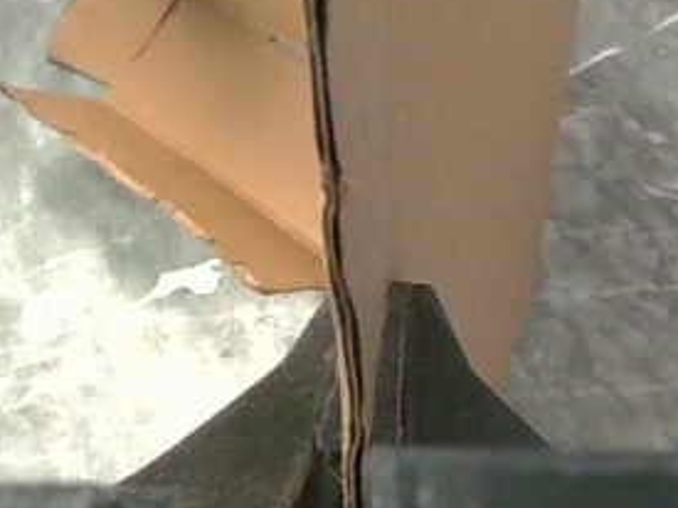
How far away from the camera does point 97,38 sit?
20.22 inches

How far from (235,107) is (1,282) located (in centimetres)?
13.1

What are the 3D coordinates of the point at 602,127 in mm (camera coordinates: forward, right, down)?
(385, 98, -47)

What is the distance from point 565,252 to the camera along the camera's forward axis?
374 millimetres

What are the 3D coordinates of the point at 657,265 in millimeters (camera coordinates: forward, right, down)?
(358, 109, 4)

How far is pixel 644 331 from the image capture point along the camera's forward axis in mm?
353

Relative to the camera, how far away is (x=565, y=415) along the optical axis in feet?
1.163

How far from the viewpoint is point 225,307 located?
43.0cm

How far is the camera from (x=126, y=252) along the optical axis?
463 mm

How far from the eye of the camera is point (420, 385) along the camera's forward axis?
0.338 feet

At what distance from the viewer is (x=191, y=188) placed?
1.460 ft

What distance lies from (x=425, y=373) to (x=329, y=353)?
0.040 feet

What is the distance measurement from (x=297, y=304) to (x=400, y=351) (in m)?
0.303

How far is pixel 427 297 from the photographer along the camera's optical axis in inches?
5.42

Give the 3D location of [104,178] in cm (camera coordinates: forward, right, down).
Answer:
(48.4, -10.3, -3.4)
